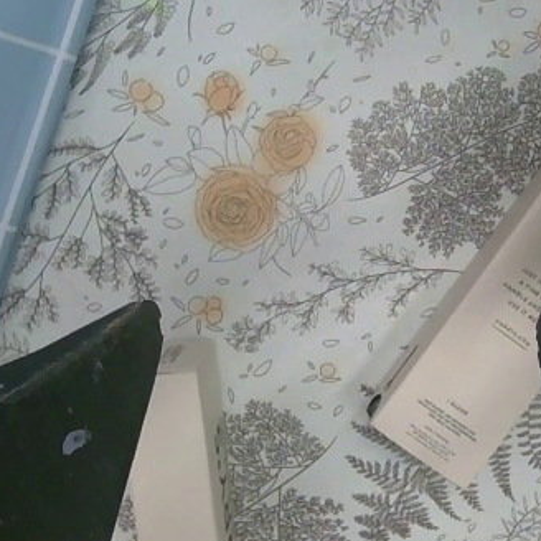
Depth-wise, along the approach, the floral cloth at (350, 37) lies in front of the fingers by 196 millimeters.
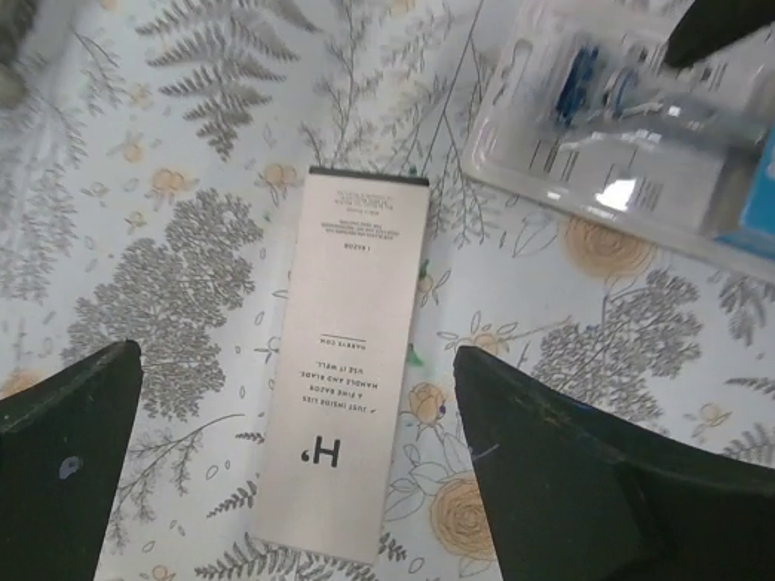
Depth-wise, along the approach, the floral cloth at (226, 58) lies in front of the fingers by 207 millimeters.
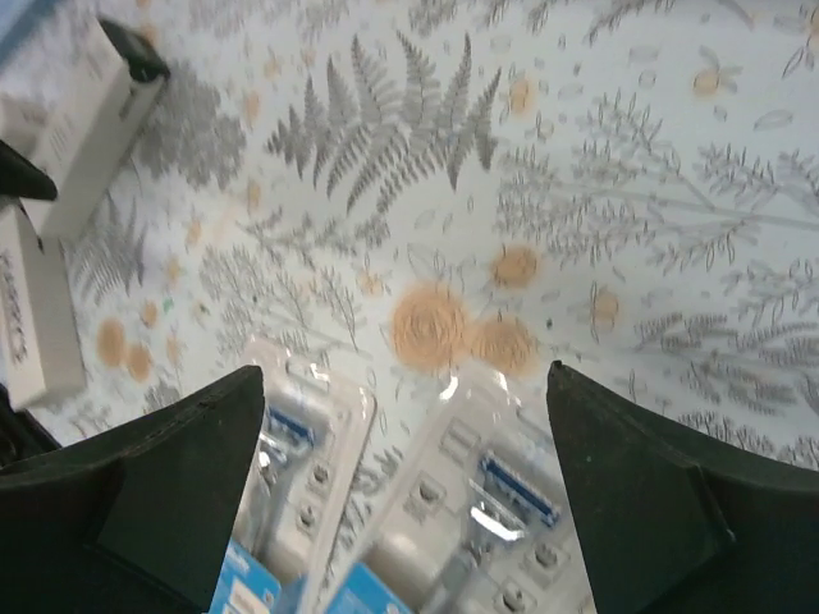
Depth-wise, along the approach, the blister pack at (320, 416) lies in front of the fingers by 60 millimeters.
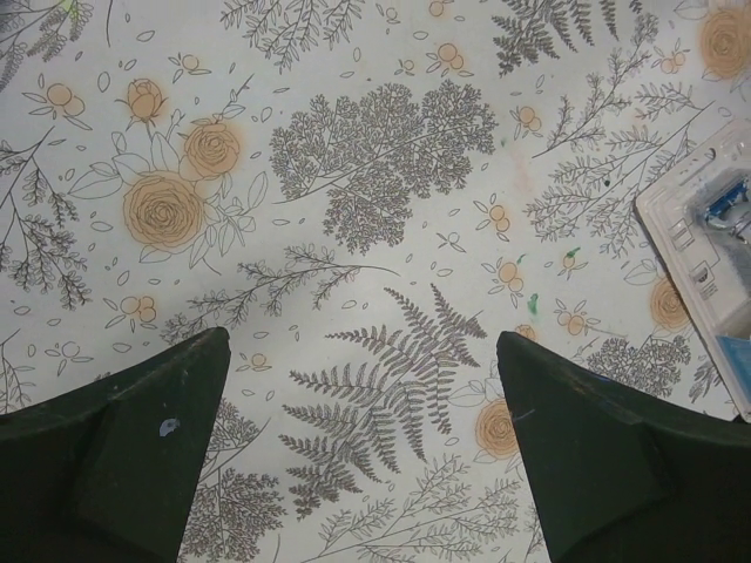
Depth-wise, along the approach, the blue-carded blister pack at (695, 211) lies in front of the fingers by 154 millimeters.
